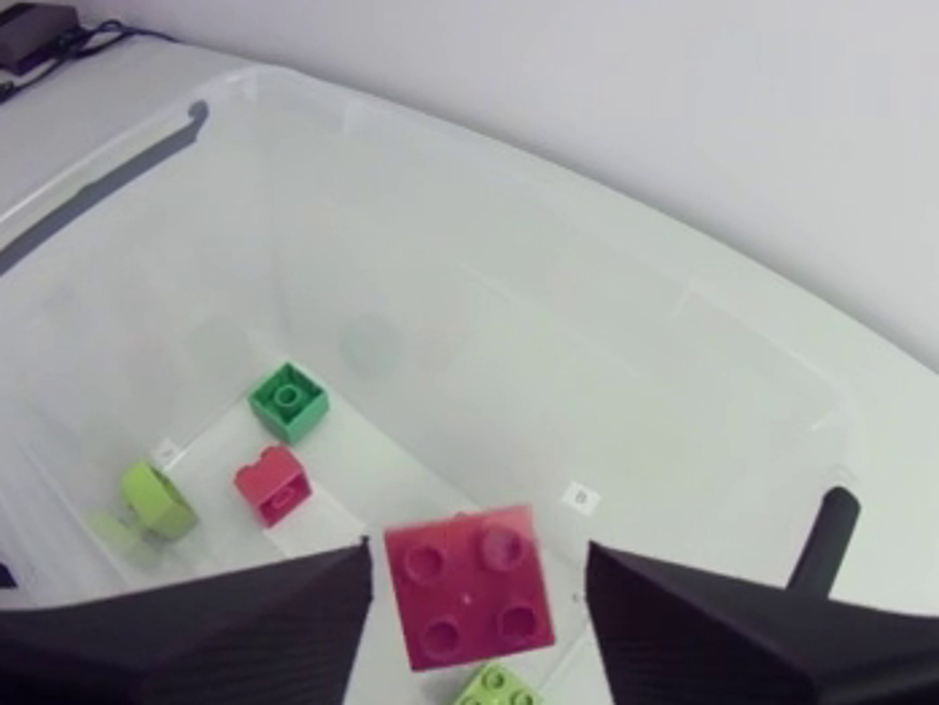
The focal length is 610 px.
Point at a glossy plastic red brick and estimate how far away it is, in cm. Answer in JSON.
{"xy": [461, 561], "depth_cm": 11.7}
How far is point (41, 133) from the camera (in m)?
0.485
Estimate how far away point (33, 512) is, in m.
0.281
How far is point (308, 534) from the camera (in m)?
0.299
